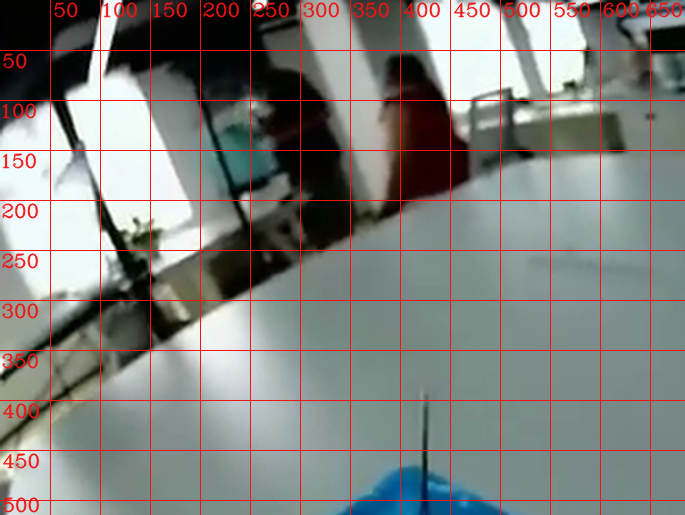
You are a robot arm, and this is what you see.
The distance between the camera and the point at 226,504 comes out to 10.6 inches.
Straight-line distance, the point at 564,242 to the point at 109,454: 20.5 inches.
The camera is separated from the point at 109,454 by 16.3 inches.
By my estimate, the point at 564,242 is 19.4 inches from the camera.
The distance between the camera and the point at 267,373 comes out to 17.3 inches.
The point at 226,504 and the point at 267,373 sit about 6.9 inches from each other.
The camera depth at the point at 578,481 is 7.3 inches.
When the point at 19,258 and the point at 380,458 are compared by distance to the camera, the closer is the point at 380,458.
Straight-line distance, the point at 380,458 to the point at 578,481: 4.6 inches.
